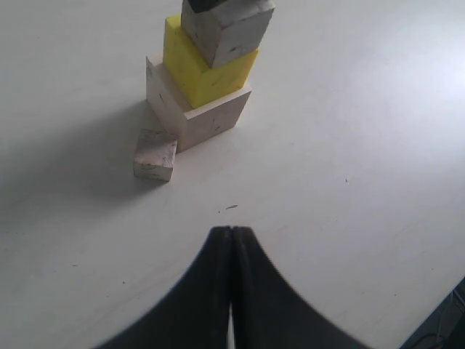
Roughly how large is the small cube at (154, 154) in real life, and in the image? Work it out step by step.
Actual size ≈ 5.3 cm
Edges: (151, 179), (158, 130)
Size in pixels = sqrt((158 - 151)^2 + (179 - 130)^2) = 49 px
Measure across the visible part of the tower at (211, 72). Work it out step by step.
Actual size ≈ 10.1 cm
Edges: (148, 56), (246, 82)
Size in pixels = sqrt((246 - 148)^2 + (82 - 56)^2) = 101 px
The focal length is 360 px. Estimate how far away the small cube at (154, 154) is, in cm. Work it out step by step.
Depth = focal length * actual size / size in pixels = 360 * 5.3 / 49 = 38.9 cm
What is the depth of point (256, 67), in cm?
48.1
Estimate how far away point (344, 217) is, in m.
0.420
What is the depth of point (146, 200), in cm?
37.8
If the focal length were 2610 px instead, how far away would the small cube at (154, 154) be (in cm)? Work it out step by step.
Depth = focal length * actual size / size in pixels = 2610 * 5.3 / 49 = 282.3 cm
